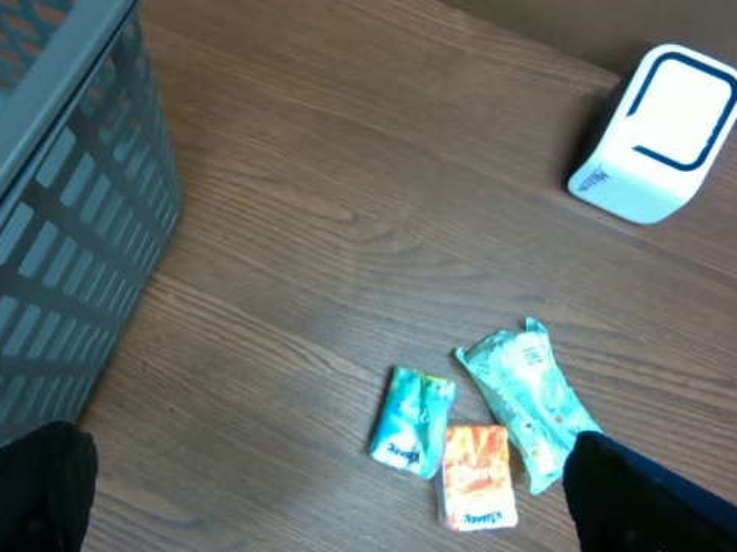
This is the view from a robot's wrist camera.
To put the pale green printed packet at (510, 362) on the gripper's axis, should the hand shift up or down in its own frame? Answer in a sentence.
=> In the tool frame, pointing straight at the pale green printed packet at (510, 362) requires the gripper to move down.
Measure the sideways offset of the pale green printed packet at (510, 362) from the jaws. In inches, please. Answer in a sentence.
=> The lateral shift required before the jaws line up with the pale green printed packet at (510, 362) is 5.9 inches right.
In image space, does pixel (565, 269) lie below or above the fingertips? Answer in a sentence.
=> In the photo, pixel (565, 269) is above the fingertips.
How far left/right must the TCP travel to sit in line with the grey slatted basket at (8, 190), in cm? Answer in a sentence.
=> Taken left-right from the claw, the grey slatted basket at (8, 190) is located 10.3 centimeters left.
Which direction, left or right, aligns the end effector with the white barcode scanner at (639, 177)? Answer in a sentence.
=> For alignment with the white barcode scanner at (639, 177), the direction of travel is right.
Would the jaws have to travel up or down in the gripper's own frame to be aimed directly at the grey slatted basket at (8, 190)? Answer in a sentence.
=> For pointing at the grey slatted basket at (8, 190), the required vertical shift in the gripper's own frame is up.
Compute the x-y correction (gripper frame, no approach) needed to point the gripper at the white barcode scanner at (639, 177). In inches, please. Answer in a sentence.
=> The sideways and vertical offset from the gripper's axis to the white barcode scanner at (639, 177) is 10.3 inches right and 1.3 inches down.
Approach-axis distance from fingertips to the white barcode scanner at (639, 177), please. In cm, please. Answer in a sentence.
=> In the gripper's forward direction, the gap from the tips to the white barcode scanner at (639, 177) measures 33.7 centimeters.
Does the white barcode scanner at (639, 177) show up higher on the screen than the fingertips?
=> Yes.
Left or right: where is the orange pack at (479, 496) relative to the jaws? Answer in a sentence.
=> The orange pack at (479, 496) lies to the gripper's right.
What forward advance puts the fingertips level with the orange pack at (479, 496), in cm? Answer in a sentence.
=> Depth-wise, along the approach, the orange pack at (479, 496) lies in front of the fingers by 19.3 centimeters.
